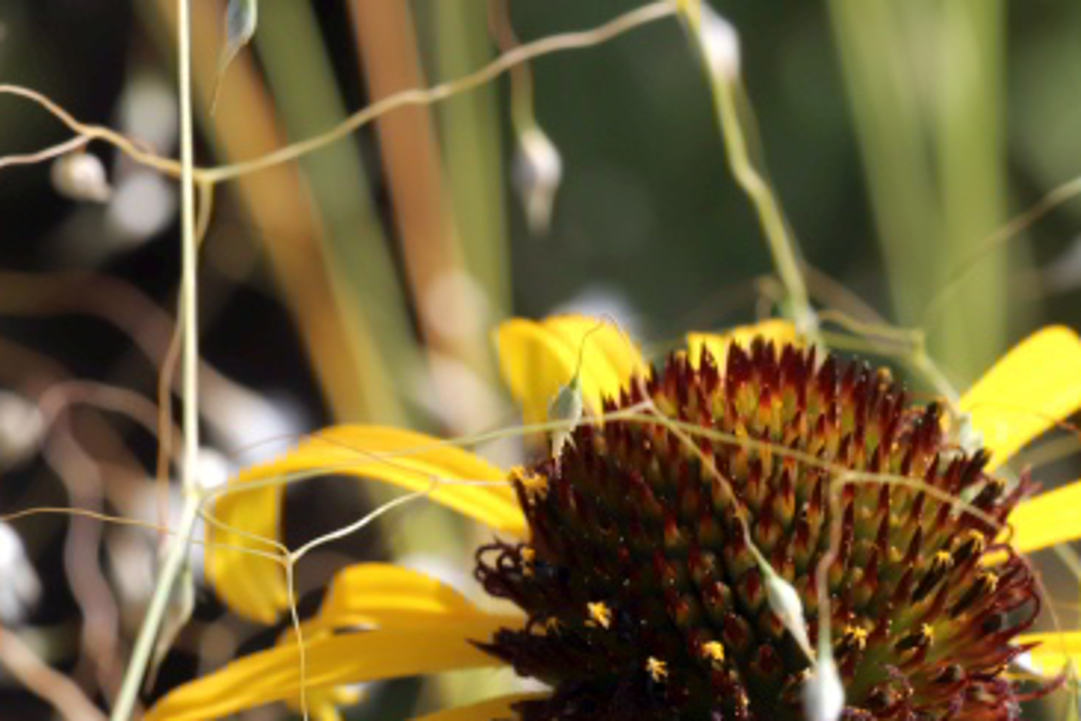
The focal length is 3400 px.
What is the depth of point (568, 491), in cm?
18.6
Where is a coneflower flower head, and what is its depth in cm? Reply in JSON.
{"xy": [716, 559], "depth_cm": 18.1}
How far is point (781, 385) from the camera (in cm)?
19.1
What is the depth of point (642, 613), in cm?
18.1
